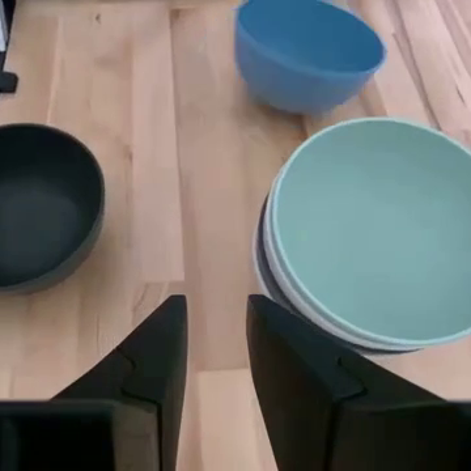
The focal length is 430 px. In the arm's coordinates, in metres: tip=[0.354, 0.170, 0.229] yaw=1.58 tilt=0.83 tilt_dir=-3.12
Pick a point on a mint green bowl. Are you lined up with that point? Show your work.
Mint green bowl: pixel (395, 229)
Going straight down, the gripper lands at: (200, 404)
Offset right in the image ≈ 0.139 m
Offset up in the image ≈ 0.110 m
Image right, in the arm's axes = (cos(yaw), sin(yaw)) = (cos(1.58), sin(1.58)) = (-0.009, 1.000)
Image up, in the arm's axes = (-sin(yaw), cos(yaw)) = (-1.000, -0.009)
Move = offset right * image right + offset up * image up = 0.139 * (-0.009, 1.000) + 0.110 * (-1.000, -0.009) = (-0.111, 0.138) m
Target = tip + move = (0.354, 0.170) + (-0.111, 0.138) = (0.243, 0.308) m
Length of the move = sqrt((-0.111)^2 + 0.138^2) = 0.177 m
Lined up (within 0.02 m)? 0.177 >= 0.02, so no
